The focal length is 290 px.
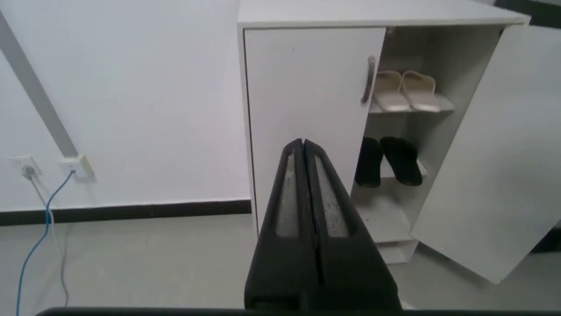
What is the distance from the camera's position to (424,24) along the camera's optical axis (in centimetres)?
50.0

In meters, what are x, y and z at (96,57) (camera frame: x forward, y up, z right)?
(0.766, 0.277, -0.490)

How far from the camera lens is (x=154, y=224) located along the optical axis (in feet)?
3.698

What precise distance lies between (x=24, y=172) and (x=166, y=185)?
0.458 metres

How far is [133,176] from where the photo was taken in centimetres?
102.0

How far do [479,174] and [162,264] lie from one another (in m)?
1.005

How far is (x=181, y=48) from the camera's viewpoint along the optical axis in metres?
0.770

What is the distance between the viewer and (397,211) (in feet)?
3.307

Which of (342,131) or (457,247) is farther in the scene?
(457,247)

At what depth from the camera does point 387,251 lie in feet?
3.393

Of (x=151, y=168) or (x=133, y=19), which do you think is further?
(x=151, y=168)

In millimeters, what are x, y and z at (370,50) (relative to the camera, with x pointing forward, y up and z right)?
(522, 201, 162)

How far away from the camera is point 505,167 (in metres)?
0.652

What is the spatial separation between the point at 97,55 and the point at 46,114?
25.6 centimetres

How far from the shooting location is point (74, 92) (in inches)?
32.29

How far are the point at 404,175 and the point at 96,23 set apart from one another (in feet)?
2.952

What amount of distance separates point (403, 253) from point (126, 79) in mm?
1048

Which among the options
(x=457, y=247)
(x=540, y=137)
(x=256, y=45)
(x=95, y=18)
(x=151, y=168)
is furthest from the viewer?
(x=151, y=168)

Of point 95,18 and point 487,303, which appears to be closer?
point 95,18

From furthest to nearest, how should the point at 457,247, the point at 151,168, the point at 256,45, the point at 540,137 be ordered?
the point at 151,168
the point at 457,247
the point at 540,137
the point at 256,45

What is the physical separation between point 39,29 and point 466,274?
147.1 centimetres

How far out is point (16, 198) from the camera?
105.6 cm

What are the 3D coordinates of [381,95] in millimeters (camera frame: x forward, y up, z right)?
(716, 164, 250)
